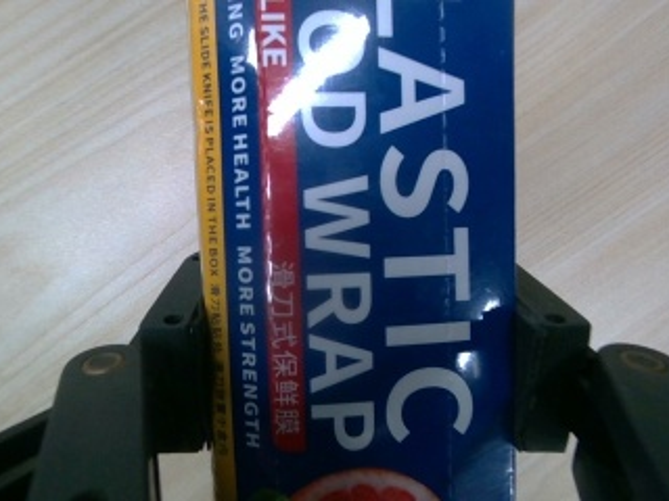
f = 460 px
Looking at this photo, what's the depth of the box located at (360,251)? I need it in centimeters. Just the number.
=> 6.3
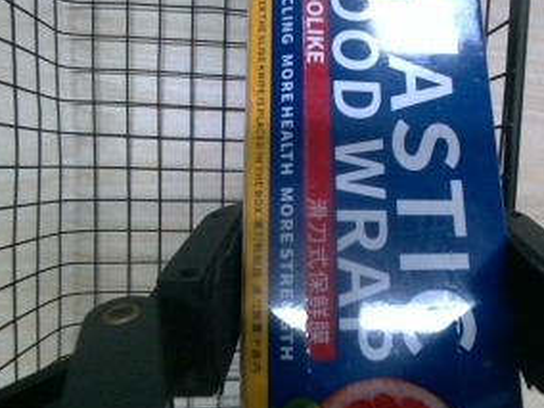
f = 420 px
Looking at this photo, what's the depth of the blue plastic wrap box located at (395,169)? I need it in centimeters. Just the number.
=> 6.8
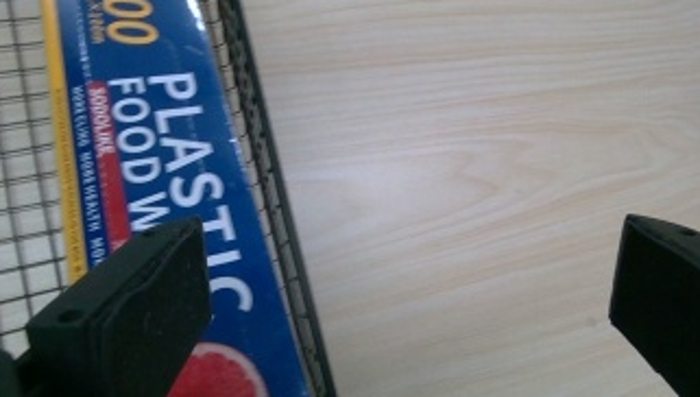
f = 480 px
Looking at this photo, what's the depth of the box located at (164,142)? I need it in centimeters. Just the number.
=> 14.3
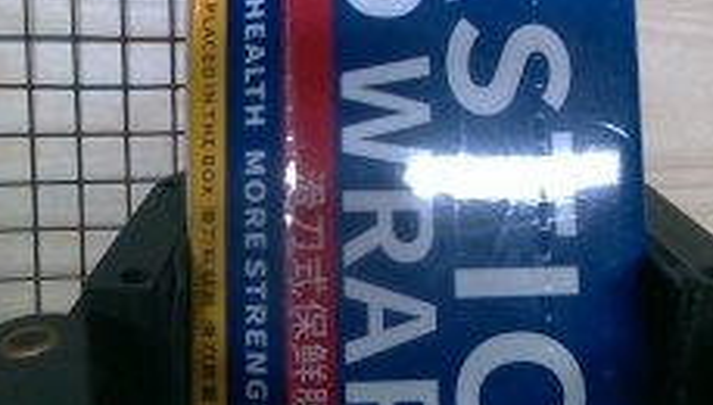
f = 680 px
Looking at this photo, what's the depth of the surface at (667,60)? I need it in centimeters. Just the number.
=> 20.0
